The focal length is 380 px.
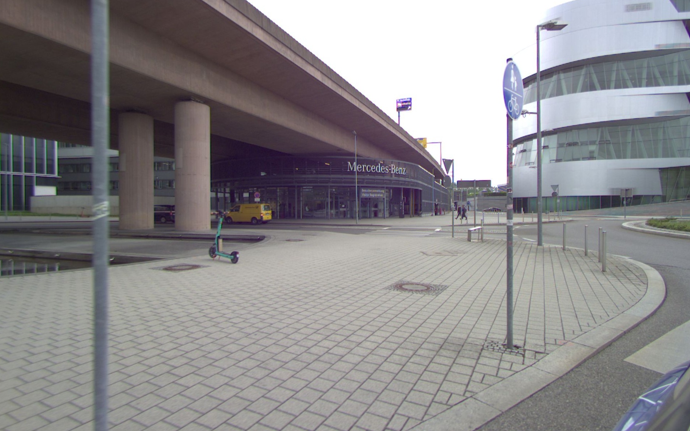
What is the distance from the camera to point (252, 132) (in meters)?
32.9

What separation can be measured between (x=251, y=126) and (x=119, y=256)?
71.0 feet

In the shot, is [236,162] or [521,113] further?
[236,162]

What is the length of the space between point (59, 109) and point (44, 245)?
21198 millimetres

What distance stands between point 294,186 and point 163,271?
40.4 meters

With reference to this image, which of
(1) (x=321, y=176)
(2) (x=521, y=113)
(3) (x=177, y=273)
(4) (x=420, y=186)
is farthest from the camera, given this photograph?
(4) (x=420, y=186)

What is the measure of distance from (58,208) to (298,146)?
36370mm

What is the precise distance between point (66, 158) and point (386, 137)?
69014mm

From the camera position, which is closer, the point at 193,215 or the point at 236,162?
the point at 193,215

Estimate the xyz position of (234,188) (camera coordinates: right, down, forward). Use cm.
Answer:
(-1607, -381, 5567)

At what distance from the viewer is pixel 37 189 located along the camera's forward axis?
202 ft

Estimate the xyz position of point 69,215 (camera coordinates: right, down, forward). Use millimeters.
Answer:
(-35359, 18, 48995)

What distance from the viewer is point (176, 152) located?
869 inches

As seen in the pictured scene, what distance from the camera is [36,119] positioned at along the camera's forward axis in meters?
27.8

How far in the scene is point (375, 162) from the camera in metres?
56.5

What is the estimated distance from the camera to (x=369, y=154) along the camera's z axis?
50472 mm

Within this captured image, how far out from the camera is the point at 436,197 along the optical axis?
73.5 meters

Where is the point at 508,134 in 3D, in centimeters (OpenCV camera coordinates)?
(171, -82, 399)

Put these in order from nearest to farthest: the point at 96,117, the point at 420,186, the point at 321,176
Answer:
the point at 96,117
the point at 321,176
the point at 420,186

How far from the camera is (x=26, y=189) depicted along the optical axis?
197 feet

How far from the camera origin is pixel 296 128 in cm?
3240

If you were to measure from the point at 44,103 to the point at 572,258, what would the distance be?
34.8 metres

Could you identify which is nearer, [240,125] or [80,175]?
[240,125]
